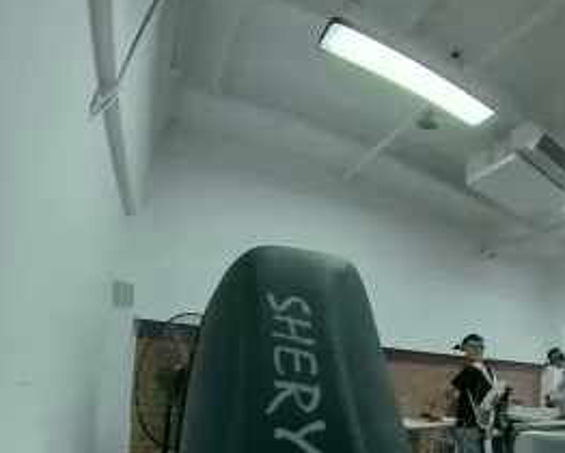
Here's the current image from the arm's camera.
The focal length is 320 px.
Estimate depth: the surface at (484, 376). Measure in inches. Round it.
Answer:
78 in.
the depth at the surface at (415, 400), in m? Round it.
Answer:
2.80 m.
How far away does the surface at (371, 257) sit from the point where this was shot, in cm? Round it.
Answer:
293 cm.
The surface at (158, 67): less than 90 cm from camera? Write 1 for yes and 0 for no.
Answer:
0
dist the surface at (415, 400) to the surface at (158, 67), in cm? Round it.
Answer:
345 cm.
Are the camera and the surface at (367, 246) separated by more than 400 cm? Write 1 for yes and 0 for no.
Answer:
0
